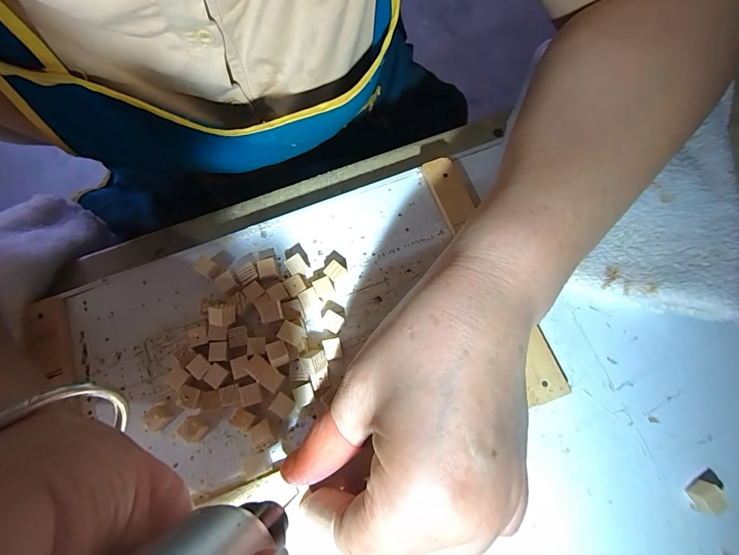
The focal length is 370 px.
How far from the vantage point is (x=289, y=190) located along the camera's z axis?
25.8 cm

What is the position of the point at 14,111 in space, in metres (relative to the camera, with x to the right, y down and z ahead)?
(-0.185, -0.086, 0.190)

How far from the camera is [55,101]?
18.6 cm

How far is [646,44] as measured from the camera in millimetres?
172

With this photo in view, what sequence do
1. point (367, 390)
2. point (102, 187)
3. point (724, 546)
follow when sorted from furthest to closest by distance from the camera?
1. point (102, 187)
2. point (724, 546)
3. point (367, 390)

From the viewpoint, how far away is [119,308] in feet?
0.722

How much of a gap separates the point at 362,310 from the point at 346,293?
1.4cm

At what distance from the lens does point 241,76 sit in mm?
224

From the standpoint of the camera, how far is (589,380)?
7.82 inches

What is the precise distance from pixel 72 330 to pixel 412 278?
20.5 cm

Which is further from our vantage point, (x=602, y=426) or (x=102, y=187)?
(x=102, y=187)

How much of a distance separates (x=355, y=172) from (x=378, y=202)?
0.040 m

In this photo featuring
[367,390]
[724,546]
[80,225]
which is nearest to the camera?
[367,390]

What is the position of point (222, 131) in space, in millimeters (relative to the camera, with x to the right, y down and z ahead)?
(-77, -77, 193)

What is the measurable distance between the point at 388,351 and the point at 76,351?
0.192 meters

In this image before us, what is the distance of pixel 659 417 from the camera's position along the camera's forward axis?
0.634 feet

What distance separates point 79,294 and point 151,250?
0.048m

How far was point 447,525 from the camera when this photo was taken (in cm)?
11.1

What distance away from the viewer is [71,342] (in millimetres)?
214

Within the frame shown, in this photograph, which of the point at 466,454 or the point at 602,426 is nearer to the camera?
the point at 466,454

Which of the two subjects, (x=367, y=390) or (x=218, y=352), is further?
(x=218, y=352)

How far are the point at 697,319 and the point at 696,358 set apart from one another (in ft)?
0.076

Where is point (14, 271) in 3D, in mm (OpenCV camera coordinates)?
(-214, -4, 220)
